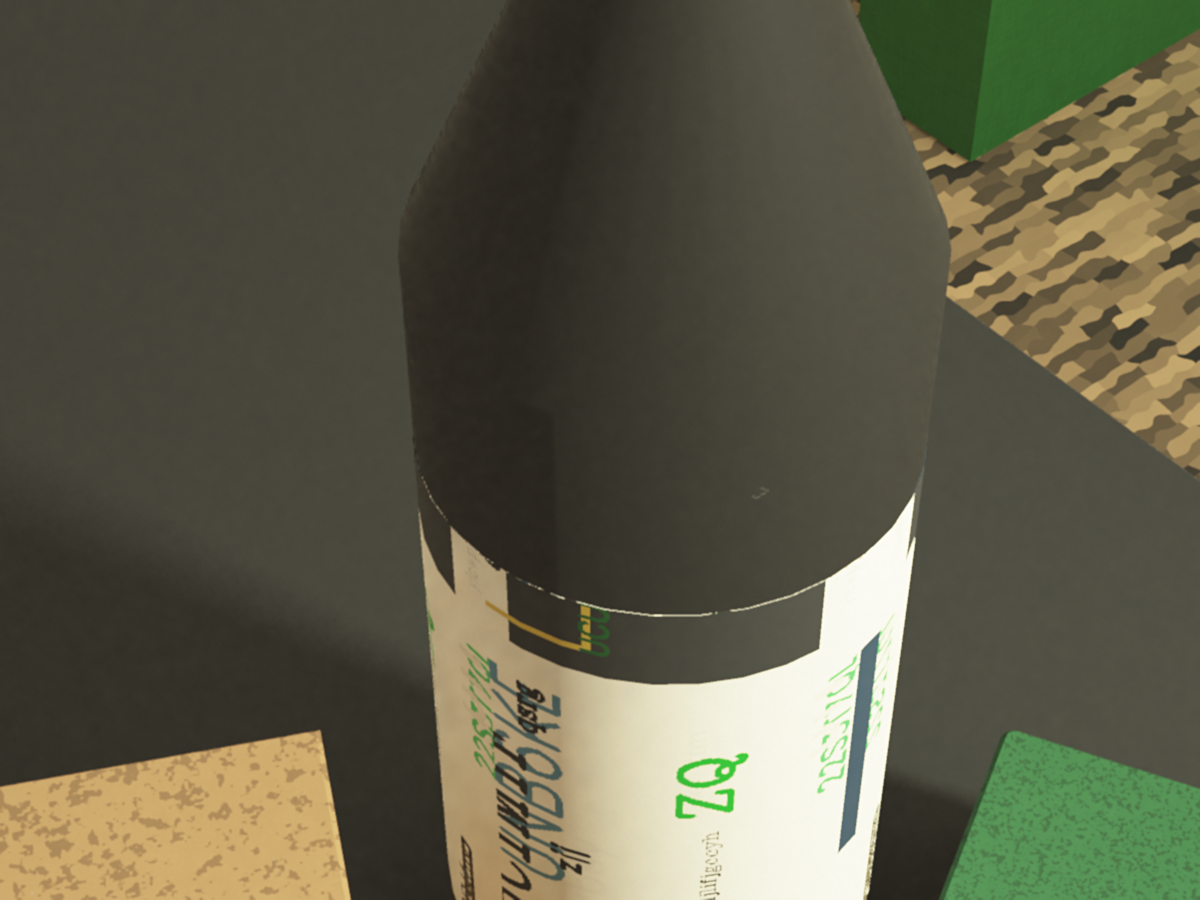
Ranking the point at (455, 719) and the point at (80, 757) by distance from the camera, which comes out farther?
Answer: point at (80, 757)
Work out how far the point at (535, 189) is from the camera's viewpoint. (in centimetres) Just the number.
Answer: 30.7
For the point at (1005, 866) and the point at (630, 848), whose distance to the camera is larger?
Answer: point at (1005, 866)
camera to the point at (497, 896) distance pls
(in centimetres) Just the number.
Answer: 40.9
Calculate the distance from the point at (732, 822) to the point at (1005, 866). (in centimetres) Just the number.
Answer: 9.2
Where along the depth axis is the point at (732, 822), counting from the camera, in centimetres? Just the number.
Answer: 37.5
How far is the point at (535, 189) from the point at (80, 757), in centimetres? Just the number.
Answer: 24.4
